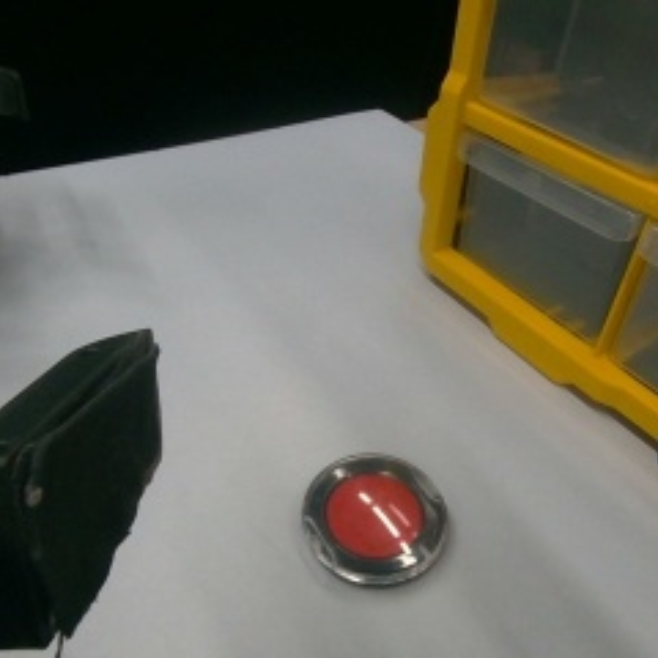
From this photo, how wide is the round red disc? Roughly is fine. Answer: 0.04 meters
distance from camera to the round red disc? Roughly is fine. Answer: 0.26 meters
